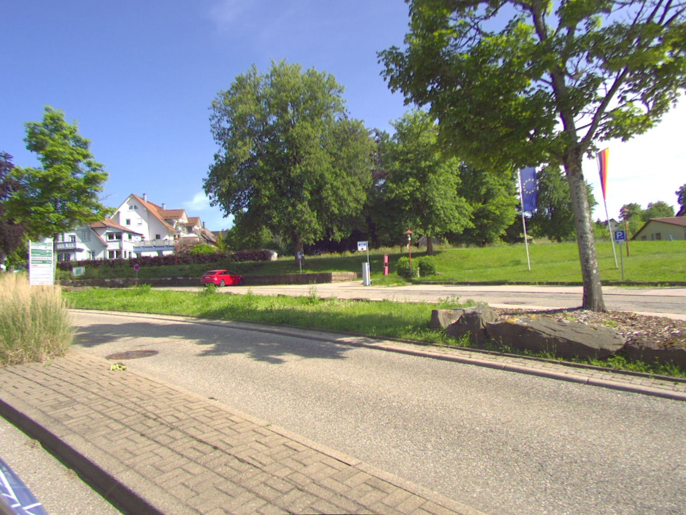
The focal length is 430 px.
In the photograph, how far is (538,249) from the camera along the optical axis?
42586mm

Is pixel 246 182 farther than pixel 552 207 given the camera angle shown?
No

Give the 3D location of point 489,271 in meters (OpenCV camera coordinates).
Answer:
(10.99, 1.03, 32.15)

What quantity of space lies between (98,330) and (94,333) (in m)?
0.70

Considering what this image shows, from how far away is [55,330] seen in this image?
6304 millimetres

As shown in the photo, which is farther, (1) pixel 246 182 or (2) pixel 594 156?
(1) pixel 246 182

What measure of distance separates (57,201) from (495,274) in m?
28.1

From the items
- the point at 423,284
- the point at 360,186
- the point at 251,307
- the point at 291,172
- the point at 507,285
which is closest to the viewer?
the point at 251,307

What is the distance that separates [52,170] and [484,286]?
84.5ft

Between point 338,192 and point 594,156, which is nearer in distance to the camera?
point 594,156

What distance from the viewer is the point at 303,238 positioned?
3615cm

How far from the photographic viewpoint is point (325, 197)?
35816 mm

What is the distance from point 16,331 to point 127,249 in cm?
6322

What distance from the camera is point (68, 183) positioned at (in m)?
23.0

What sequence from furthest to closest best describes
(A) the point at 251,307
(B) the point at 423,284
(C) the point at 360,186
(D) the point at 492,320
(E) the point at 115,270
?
(E) the point at 115,270 → (C) the point at 360,186 → (B) the point at 423,284 → (A) the point at 251,307 → (D) the point at 492,320

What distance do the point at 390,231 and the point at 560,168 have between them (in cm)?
3256

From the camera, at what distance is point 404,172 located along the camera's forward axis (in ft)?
123

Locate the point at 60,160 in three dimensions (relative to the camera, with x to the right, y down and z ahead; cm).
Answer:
(-1527, -510, 2289)

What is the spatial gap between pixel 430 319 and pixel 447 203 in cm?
3236

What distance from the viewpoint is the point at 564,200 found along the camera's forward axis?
71596mm

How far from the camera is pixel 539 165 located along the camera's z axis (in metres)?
8.13

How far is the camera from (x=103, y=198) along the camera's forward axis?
24407mm

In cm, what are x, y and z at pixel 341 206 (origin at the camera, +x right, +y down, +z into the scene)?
(-9, -415, 3597)
